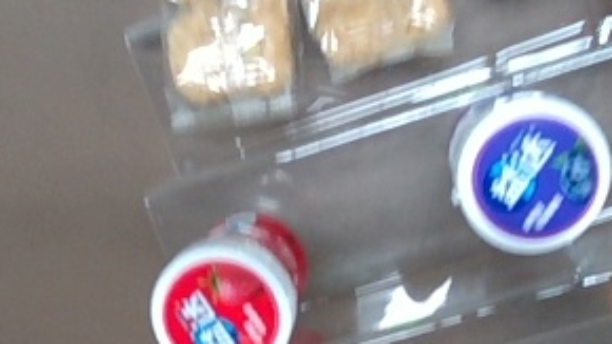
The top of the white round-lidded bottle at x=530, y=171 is 172 millimeters above the table.
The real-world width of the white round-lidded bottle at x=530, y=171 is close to 56 millimeters.
